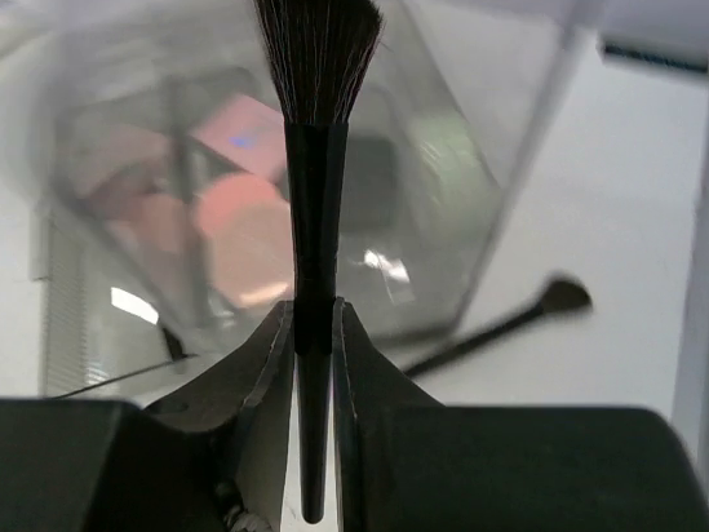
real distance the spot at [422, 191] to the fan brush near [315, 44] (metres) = 0.383
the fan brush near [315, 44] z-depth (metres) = 0.107
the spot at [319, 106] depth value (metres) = 0.112
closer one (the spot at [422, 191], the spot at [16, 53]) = spot at [422, 191]
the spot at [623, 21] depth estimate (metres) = 0.535
